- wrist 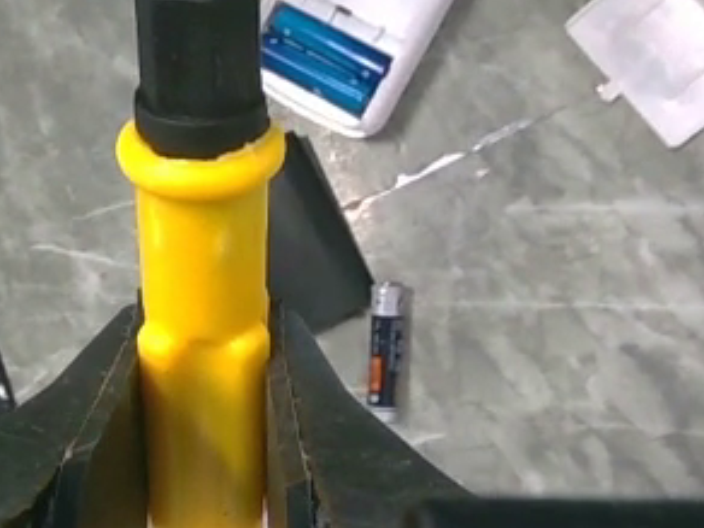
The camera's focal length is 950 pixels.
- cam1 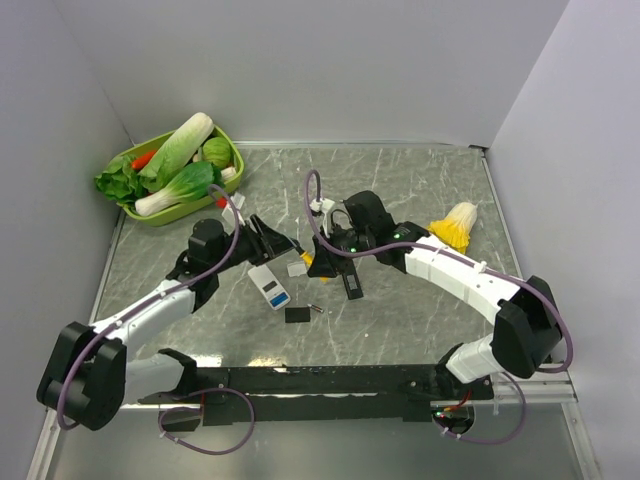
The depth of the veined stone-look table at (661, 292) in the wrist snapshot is 28.3 centimeters.
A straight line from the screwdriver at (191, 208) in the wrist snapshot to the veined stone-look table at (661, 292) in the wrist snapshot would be 20.7 centimeters long.
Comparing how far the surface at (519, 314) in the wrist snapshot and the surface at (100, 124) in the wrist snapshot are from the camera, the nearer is the surface at (519, 314) in the wrist snapshot.
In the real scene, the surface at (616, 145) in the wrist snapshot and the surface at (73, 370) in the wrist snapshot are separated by 21.0 centimeters, point to point.
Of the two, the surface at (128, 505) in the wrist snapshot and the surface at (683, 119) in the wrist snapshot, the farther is the surface at (683, 119) in the wrist snapshot.
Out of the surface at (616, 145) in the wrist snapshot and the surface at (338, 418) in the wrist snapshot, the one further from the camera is the surface at (616, 145) in the wrist snapshot.
